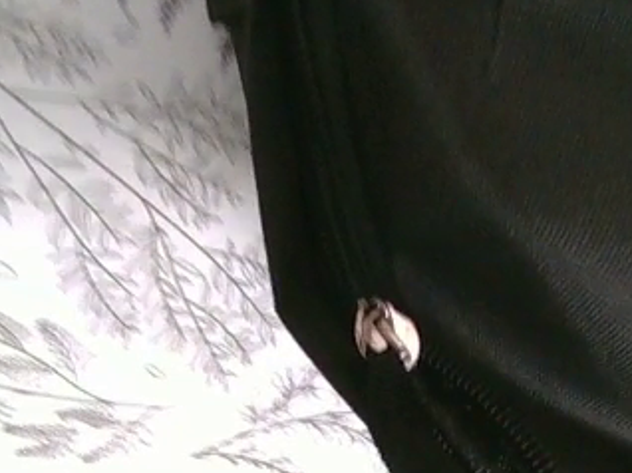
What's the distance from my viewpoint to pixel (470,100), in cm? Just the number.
13.4
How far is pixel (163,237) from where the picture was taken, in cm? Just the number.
20.8
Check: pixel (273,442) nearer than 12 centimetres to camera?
No
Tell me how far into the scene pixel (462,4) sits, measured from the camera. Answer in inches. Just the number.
5.3
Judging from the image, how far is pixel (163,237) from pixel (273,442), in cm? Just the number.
6.3
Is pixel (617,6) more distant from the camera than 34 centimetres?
No
